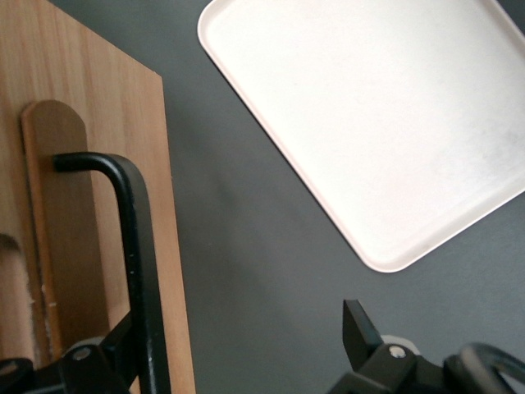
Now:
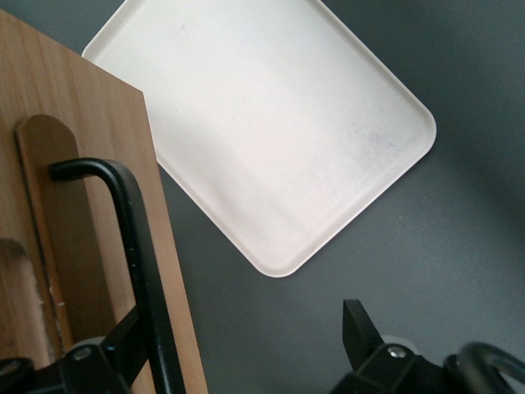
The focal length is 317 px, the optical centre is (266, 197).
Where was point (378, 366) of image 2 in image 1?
on the gripper
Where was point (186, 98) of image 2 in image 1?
[309, 73]
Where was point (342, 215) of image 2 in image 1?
[462, 215]
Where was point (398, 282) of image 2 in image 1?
[512, 292]
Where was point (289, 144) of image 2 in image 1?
[415, 134]
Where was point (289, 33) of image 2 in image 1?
[433, 14]
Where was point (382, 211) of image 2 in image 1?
[507, 216]
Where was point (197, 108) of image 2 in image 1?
[320, 85]
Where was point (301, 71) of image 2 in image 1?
[441, 58]
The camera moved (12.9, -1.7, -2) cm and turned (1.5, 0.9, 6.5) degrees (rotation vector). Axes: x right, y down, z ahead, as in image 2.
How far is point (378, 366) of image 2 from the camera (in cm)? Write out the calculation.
Same point in image 1: it moves with the camera, so can't triangulate
Depth ~ 8.9 cm
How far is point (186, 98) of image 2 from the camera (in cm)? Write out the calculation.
Same point in image 1: (309, 73)
Lens distortion: small
With the camera's turn undone = (309, 73) rotated by (-1.5, -0.9, -6.5) degrees = (290, 79)
Shift in x = 290 - 186 = 104 px
Pixels from centre = 290 - 266 = 24 px
Depth = (focal length * move right - pixels from centre * move ahead) / shift = (317 * 12.9 - 24 * (-2)) / 104 = (4089.3 - (-48)) / 104 = 4137.3 / 104 = 39.8 cm
